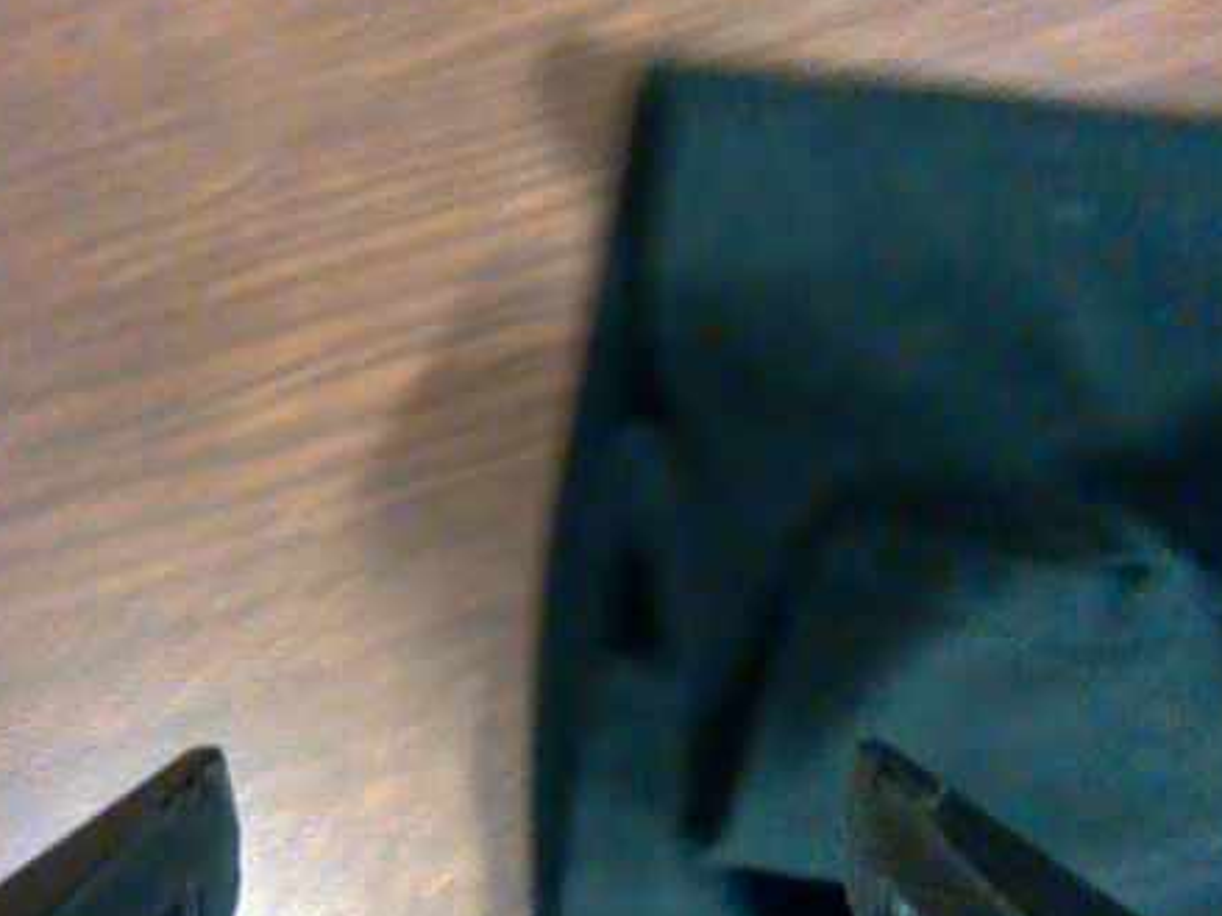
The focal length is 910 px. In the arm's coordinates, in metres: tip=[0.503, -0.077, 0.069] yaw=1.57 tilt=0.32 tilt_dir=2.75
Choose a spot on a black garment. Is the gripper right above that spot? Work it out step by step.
Black garment: pixel (997, 510)
Going straight down, the gripper lands at: (489, 588)
Offset right in the picture ≈ 0.097 m
Offset up in the picture ≈ 0.014 m
Picture right, in the arm's axes = (cos(yaw), sin(yaw)) = (cos(1.57), sin(1.57)) = (0.001, 1.000)
Picture up, in the arm's axes = (-sin(yaw), cos(yaw)) = (-1.000, 0.001)
Move = offset right × picture right + offset up × picture up = 0.097 × (0.001, 1.000) + 0.014 × (-1.000, 0.001) = (-0.014, 0.097) m
Target = tip + move = (0.503, -0.077) + (-0.014, 0.097) = (0.489, 0.020) m
Distance to move = √((-0.014)² + 0.097²) = 0.098 m
Lined up (within 0.02 m)? 0.098 ≥ 0.02, so no
